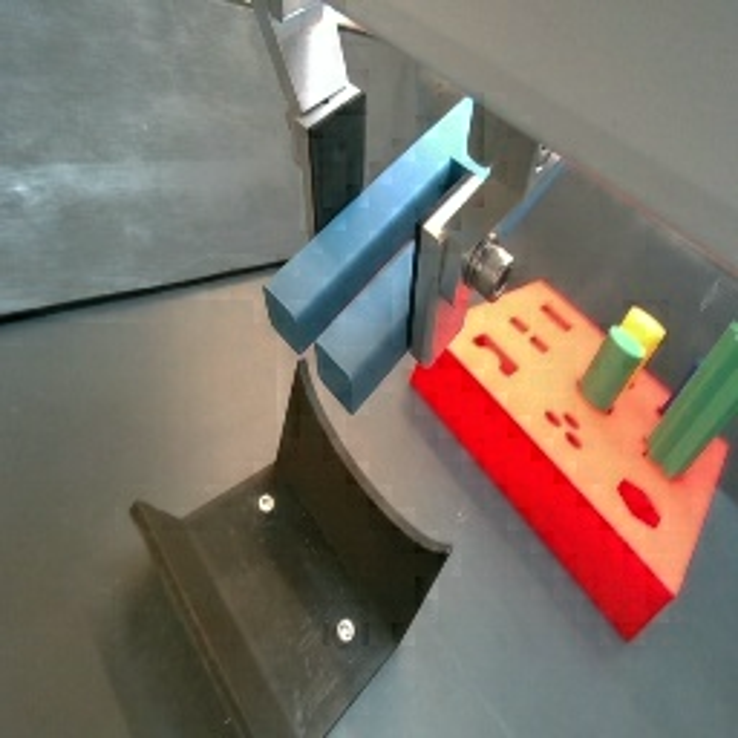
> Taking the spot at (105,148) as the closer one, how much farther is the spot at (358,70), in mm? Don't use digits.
two hundred sixteen millimetres
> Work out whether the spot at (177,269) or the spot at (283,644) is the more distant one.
the spot at (177,269)
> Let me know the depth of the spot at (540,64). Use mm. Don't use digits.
sixty-two millimetres
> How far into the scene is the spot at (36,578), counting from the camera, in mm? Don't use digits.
two hundred twenty-six millimetres
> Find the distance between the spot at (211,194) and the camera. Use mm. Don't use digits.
four hundred twenty millimetres
